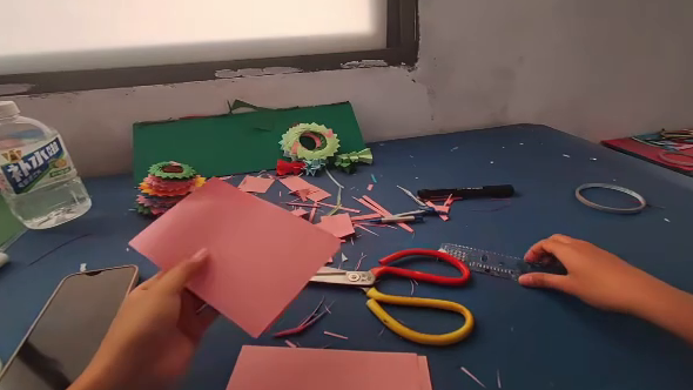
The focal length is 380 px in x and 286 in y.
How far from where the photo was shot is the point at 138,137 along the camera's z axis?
658 millimetres

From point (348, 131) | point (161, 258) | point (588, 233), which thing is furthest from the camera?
point (348, 131)

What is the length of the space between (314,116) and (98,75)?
38.6 cm

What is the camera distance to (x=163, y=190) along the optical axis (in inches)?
21.41

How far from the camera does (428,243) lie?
49.8cm

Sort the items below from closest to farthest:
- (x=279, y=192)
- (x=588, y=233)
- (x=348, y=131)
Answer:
(x=588, y=233) → (x=279, y=192) → (x=348, y=131)

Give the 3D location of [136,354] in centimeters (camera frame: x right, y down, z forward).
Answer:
(-12.9, 12.5, 27.7)

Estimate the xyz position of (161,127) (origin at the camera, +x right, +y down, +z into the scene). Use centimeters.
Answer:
(-33.2, -15.9, 66.3)

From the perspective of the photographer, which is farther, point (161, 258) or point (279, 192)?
point (279, 192)

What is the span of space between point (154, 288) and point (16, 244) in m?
0.367

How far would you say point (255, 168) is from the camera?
67.2cm

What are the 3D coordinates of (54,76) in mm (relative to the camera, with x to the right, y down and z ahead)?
(-495, -261, 595)

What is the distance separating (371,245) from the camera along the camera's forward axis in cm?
49.9

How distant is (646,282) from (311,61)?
0.609 metres

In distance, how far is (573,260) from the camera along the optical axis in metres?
0.396

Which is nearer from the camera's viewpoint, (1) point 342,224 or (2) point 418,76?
(1) point 342,224

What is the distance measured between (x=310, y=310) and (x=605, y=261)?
280 mm

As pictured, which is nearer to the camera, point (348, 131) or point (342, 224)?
point (342, 224)

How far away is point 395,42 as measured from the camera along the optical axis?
0.681 m

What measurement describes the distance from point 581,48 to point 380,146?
577mm

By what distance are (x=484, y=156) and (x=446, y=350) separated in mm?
447

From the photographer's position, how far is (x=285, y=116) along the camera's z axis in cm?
69.1

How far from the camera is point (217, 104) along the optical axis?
67.1 centimetres
